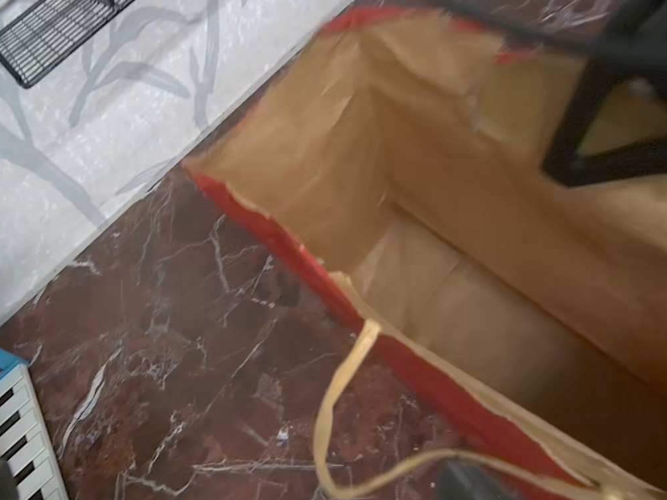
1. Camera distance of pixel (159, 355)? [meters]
Its depth is about 0.465 meters.
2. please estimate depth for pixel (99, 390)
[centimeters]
Around 45.5 centimeters.
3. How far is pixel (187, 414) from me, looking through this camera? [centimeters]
Its depth is about 43.0 centimeters.
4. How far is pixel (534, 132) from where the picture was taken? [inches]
Around 9.4 inches.
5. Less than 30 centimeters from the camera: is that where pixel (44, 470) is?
no
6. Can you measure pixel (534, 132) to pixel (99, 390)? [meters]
It's about 0.458 meters.
